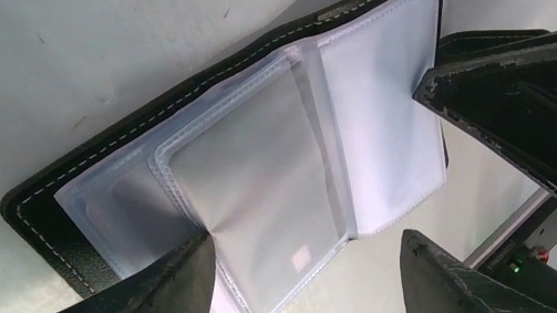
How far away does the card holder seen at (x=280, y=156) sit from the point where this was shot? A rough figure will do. About 16 cm
